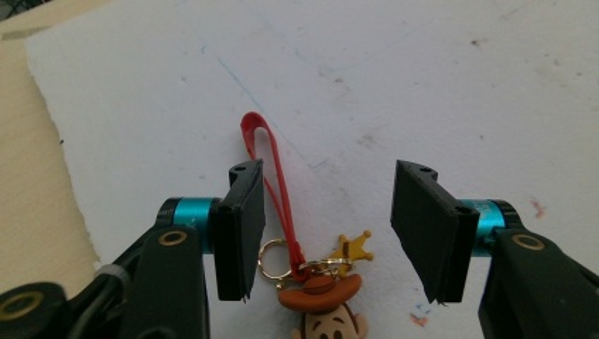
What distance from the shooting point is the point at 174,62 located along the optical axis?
247 millimetres

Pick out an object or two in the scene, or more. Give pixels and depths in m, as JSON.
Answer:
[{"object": "keychain", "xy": [321, 297], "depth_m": 0.136}]

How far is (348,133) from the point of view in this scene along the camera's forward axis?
21.0 cm

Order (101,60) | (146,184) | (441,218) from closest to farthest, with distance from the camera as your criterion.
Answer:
(441,218), (146,184), (101,60)

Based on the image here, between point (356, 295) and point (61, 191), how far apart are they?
0.201 m

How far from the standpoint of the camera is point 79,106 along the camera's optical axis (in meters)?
0.232

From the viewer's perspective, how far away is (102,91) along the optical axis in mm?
238

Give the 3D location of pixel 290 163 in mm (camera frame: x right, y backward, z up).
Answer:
(-6, -202, 4)

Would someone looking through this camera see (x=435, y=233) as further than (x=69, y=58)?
No

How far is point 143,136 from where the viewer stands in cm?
21.7

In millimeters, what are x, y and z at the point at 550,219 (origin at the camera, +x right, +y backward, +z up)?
(146, -177, -29)

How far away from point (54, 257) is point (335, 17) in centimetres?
26.7

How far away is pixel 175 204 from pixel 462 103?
20.7 centimetres

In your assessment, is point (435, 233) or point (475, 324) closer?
point (435, 233)

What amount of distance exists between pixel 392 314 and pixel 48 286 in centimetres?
15.1

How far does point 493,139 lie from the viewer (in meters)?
0.202

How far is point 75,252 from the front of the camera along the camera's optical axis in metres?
0.184

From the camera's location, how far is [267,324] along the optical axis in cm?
16.1
